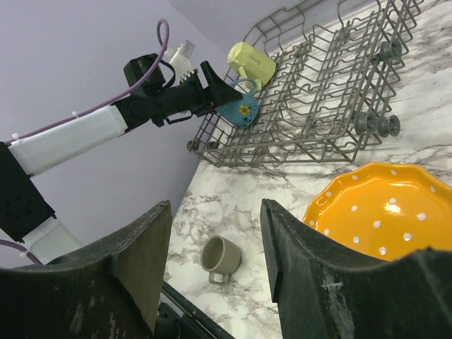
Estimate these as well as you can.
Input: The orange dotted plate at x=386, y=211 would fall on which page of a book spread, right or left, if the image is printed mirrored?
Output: left
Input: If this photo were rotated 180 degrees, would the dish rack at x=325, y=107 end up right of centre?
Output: no
